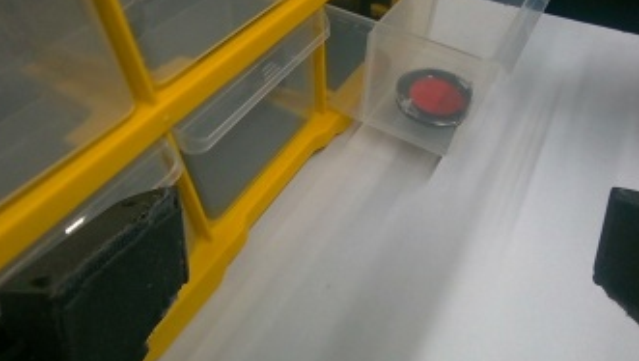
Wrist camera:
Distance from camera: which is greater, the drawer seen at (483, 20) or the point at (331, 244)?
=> Farther: the drawer seen at (483, 20)
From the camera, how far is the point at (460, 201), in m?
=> It's roughly 0.281 m from the lens.
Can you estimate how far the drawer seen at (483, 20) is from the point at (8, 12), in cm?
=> Estimated: 29.6 cm.
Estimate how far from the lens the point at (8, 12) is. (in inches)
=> Estimated at 4.6 in.
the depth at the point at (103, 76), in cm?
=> About 14.6 cm.
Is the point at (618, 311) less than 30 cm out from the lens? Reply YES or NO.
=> YES
